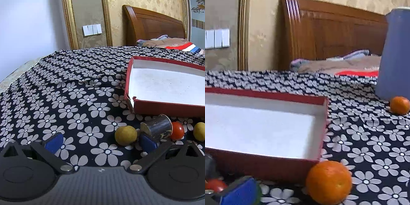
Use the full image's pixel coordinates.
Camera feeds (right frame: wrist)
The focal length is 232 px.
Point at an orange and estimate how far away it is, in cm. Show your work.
Location: (328, 182)
Opposite edges: (311, 167), (346, 197)
Size in the image = √((346 − 311)² + (197 − 167)²) = 46 px
Physical size ≈ 4.4 cm
Depth = focal length × physical size / size in the image = 232 × 4.4 / 46 = 22.2 cm
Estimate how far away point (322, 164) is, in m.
0.216
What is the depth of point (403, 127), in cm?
39.0
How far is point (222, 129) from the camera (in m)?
0.333
